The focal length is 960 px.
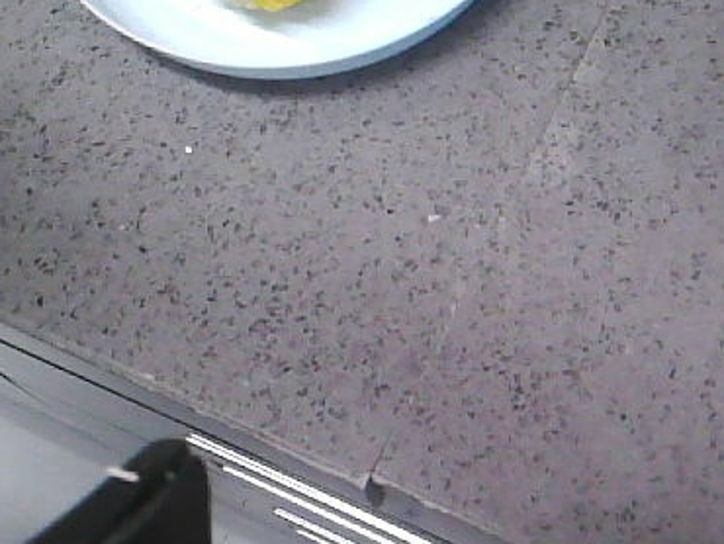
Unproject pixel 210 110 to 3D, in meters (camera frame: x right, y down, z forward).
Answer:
(-0.052, -0.056, 0.341)

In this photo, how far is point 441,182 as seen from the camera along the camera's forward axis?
1.047ft

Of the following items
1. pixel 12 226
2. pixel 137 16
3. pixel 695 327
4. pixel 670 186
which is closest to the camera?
pixel 695 327

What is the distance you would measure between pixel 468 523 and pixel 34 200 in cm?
17.8

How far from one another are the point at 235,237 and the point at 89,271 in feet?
0.155

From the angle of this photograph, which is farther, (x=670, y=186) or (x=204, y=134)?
(x=204, y=134)

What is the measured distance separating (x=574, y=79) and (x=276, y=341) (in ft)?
0.447

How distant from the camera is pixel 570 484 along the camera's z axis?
0.901 feet

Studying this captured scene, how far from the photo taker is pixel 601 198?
12.20 inches

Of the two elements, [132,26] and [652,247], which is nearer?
[652,247]

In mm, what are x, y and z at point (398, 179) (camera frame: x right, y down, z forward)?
(12, -31, 322)

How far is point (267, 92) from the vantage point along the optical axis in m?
0.342

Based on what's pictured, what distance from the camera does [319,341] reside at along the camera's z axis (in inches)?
11.89

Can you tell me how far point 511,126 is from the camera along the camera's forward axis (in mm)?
325

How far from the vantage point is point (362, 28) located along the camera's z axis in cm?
34.2

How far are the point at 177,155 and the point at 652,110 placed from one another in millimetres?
163

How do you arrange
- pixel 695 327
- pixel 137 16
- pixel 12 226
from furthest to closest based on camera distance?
pixel 137 16, pixel 12 226, pixel 695 327

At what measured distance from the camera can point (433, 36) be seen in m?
0.343

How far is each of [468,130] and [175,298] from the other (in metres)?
0.111

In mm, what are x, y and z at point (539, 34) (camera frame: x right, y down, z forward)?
(63, -85, 338)

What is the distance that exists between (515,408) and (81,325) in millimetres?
138

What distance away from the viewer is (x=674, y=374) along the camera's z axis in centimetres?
28.4
